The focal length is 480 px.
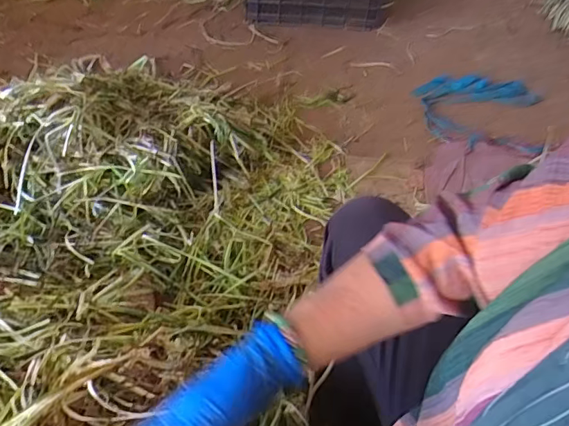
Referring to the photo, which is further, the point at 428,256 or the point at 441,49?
the point at 441,49

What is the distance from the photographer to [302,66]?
4.897 feet

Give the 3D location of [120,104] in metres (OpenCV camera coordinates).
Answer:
(-0.373, -0.248, 1.085)

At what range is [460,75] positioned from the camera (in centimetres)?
149.9

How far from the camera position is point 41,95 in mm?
985

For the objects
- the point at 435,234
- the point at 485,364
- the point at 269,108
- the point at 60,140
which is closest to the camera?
the point at 485,364

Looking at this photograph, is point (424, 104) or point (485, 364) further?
point (424, 104)

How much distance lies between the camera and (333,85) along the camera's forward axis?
4.704 ft

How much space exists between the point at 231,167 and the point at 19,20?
99.4cm

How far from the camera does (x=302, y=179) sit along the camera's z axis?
1151 mm

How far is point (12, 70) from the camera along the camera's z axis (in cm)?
139.2

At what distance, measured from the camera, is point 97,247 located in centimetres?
96.0

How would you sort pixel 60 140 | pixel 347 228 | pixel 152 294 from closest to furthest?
pixel 347 228
pixel 152 294
pixel 60 140

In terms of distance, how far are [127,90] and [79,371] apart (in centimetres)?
83.0

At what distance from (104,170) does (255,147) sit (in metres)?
0.352

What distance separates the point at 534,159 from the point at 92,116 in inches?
42.07

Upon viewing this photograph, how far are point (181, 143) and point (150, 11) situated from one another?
2.817ft

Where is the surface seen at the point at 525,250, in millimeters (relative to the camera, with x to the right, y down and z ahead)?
(158, 25, 313)

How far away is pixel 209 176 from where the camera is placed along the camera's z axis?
112.6 cm

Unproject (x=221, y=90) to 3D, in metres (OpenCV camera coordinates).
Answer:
(-0.177, -0.345, 1.344)

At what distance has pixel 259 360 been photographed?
0.356 meters

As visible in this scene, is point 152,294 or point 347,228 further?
point 152,294

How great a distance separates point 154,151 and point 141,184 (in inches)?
3.00
